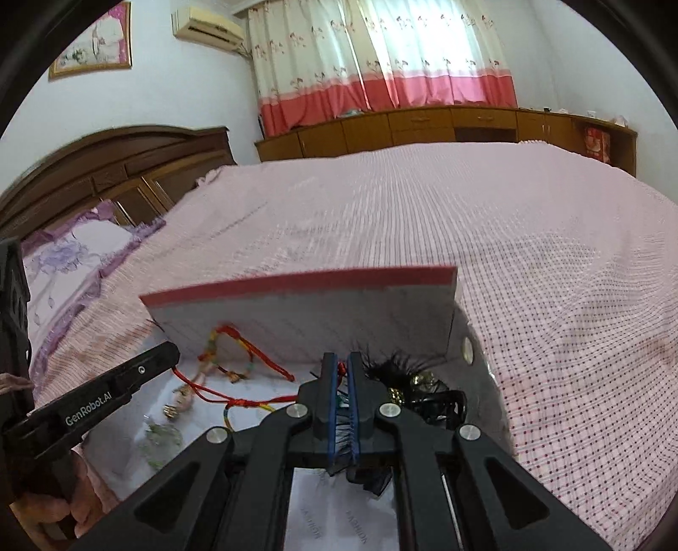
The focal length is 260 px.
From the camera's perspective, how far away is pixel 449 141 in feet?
5.400

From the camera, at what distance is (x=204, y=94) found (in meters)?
1.208

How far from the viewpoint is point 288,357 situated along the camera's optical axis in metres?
0.202

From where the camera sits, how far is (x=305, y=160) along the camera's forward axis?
104.4cm

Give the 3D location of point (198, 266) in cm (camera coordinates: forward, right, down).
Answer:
(42.6, -25.8, -5.2)

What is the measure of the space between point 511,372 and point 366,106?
2.307 meters

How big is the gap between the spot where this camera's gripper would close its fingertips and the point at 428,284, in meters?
0.066

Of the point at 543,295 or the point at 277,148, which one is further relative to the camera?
the point at 277,148

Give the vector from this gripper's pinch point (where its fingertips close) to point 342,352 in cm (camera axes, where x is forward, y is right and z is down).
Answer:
(6.0, 0.1, 0.5)

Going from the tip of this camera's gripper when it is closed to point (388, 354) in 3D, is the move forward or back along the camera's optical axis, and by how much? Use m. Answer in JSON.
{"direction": "forward", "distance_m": 0.054}

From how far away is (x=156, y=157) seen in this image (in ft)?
3.017

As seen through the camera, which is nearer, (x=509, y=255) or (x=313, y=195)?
(x=509, y=255)

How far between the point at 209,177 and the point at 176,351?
3.807 ft

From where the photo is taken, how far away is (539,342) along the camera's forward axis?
15.3cm

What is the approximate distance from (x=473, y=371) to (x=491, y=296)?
0.113 metres

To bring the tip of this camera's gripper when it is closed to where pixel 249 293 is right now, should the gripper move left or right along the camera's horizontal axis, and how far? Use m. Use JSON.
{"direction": "left", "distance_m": 0.063}

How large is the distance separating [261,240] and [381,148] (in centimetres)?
176.2

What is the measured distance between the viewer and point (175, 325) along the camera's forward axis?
0.211m

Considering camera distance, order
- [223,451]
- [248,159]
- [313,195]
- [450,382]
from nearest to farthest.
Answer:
[223,451] → [450,382] → [313,195] → [248,159]

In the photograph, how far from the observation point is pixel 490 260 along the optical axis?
0.821 ft

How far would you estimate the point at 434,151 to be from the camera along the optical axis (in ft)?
2.471

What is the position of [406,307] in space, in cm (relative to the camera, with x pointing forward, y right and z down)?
(15.4, 4.0, 0.8)

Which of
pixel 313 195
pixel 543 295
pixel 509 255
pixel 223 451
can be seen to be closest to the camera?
pixel 223 451

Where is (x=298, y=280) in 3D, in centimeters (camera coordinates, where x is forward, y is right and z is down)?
(15.9, -2.6, -0.9)

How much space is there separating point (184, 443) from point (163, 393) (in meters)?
0.075

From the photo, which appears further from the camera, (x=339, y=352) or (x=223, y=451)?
(x=339, y=352)

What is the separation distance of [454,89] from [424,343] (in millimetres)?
2541
